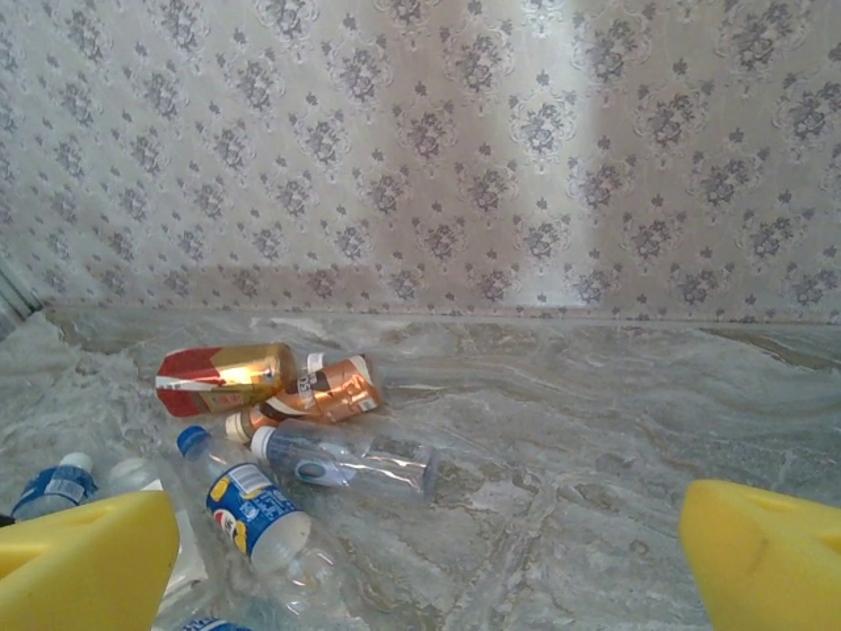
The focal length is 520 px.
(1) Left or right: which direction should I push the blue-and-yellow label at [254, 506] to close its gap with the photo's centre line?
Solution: Right.
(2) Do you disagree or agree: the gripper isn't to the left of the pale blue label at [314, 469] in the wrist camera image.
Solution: Agree.
